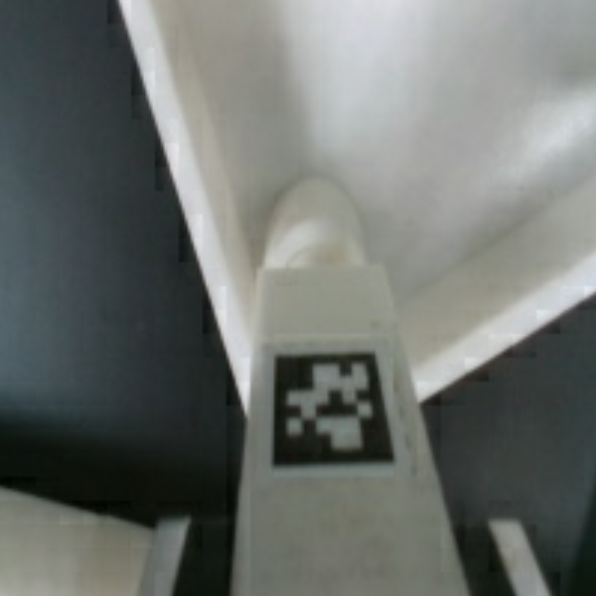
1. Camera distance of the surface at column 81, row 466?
About 0.177 meters
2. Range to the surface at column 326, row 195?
About 0.148 meters
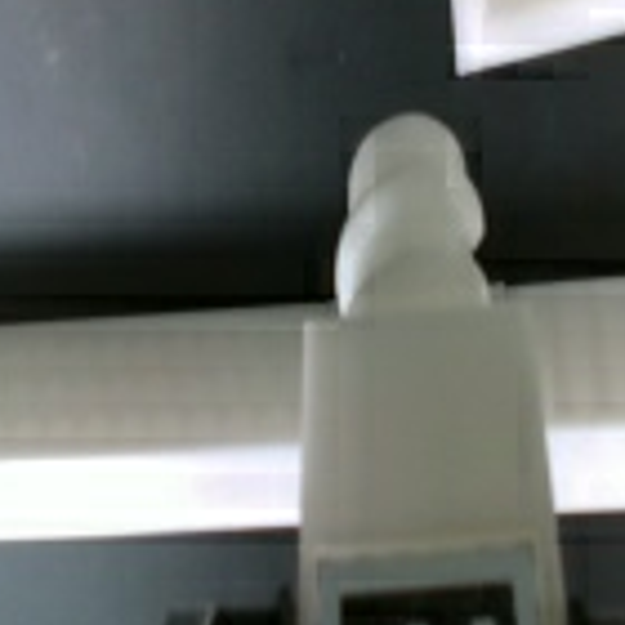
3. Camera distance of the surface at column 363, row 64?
About 0.175 meters
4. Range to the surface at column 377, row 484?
About 0.078 meters
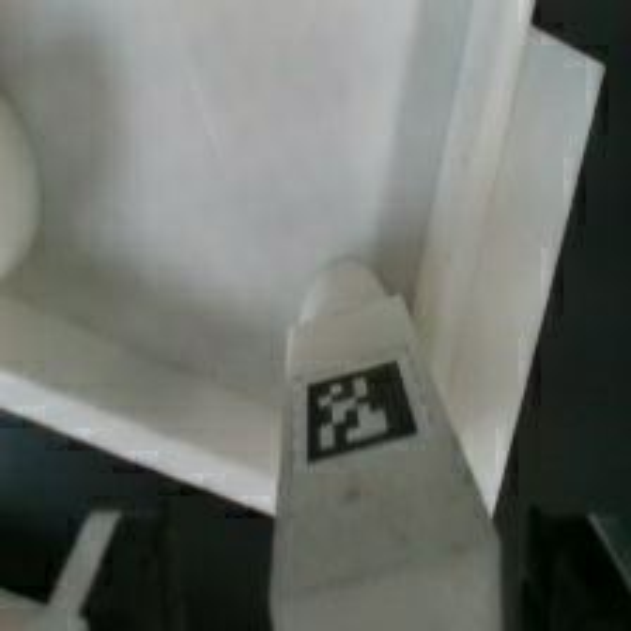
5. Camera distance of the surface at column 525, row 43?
About 0.110 meters
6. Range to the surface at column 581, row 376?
About 0.157 meters
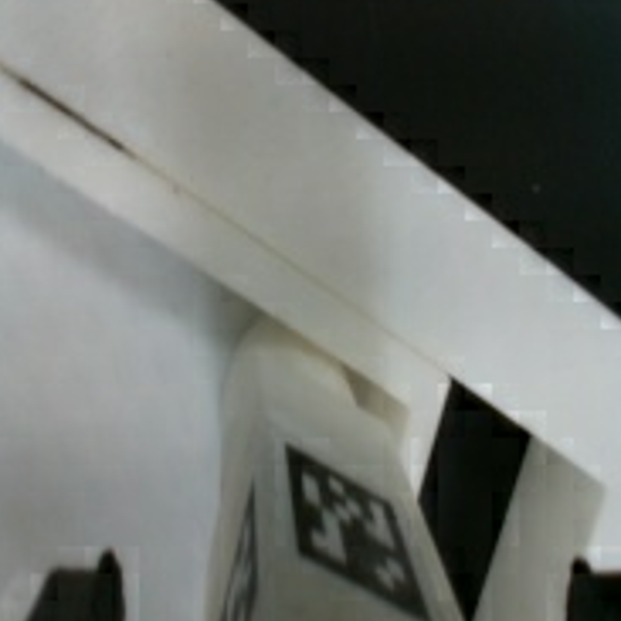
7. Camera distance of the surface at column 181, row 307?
About 0.132 meters
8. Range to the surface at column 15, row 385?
About 0.130 meters
